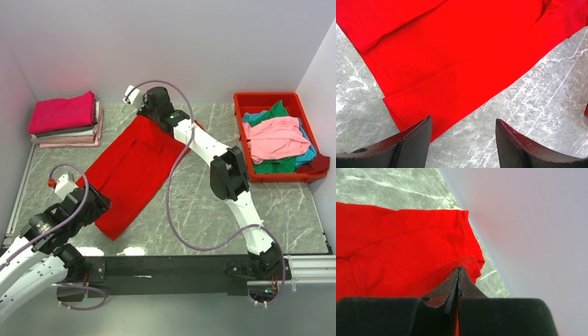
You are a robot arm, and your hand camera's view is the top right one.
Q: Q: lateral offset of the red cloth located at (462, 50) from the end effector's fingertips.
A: Close to 0.9 centimetres to the left.
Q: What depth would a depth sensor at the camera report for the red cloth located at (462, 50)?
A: Its depth is about 28.3 centimetres.
